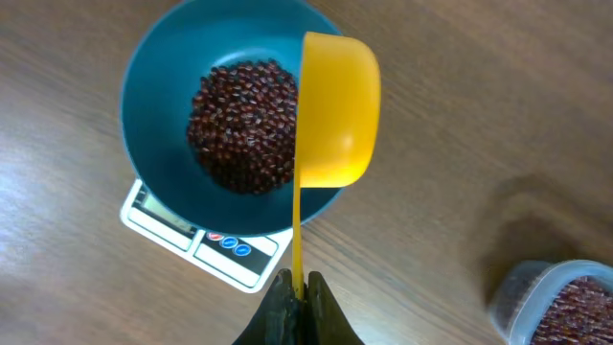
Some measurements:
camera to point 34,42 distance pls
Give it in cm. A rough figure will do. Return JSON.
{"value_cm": 30}
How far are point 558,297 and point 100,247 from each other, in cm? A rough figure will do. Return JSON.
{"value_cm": 45}
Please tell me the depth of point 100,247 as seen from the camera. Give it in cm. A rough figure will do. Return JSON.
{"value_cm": 32}
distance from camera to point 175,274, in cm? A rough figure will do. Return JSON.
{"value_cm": 32}
